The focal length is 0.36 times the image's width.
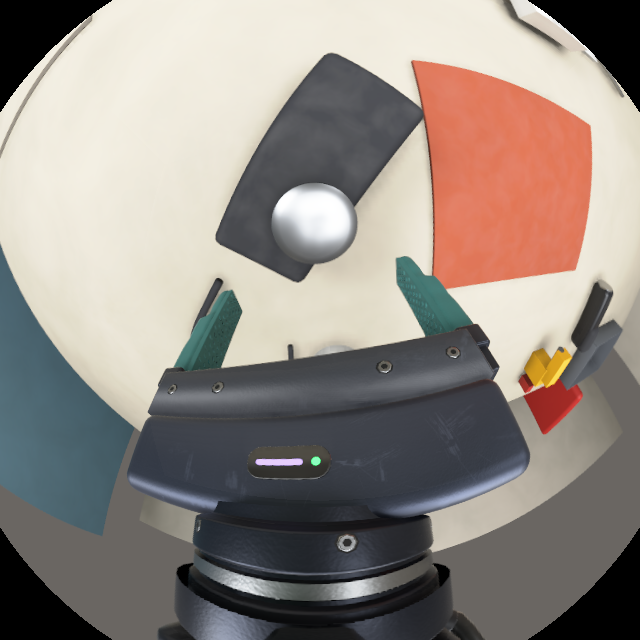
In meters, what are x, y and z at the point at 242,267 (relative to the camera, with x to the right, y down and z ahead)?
(-0.131, -0.089, 0.366)

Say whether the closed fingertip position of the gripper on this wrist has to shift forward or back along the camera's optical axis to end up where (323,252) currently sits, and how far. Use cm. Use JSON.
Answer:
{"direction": "forward", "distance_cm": 8.6}

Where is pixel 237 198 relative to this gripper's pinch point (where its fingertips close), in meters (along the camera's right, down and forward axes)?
(-0.087, -0.111, 0.067)

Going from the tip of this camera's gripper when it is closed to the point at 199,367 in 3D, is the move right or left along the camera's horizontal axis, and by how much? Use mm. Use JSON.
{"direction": "left", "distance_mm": 54}

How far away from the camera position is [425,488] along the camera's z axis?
3.2 centimetres

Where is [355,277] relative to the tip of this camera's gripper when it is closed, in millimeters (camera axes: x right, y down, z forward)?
(64, -49, 231)

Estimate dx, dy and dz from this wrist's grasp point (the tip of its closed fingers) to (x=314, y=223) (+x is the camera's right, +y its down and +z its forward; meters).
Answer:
(-0.001, -0.074, 0.066)

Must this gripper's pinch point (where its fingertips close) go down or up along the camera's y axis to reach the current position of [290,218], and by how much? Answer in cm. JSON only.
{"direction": "up", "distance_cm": 7.8}

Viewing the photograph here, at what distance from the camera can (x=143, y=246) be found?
32.5 cm

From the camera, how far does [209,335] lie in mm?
114

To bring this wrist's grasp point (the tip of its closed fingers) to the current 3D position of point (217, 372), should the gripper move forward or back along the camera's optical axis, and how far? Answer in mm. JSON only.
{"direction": "back", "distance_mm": 80}

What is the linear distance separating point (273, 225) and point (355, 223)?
0.278ft

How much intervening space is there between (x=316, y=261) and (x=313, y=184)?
8.4 centimetres

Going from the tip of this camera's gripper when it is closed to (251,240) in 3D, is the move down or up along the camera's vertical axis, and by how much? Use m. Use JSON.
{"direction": "up", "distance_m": 0.070}

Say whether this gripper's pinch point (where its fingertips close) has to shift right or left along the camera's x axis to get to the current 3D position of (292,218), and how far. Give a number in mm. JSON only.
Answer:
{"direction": "left", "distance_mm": 23}

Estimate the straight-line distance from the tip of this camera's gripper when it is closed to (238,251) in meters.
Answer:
0.155

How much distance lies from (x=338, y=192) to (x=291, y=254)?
0.083m

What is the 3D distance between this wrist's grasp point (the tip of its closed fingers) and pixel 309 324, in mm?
294

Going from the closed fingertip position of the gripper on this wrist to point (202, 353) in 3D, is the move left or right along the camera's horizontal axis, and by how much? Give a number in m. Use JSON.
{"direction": "left", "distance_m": 0.055}

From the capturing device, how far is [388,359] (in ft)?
0.201
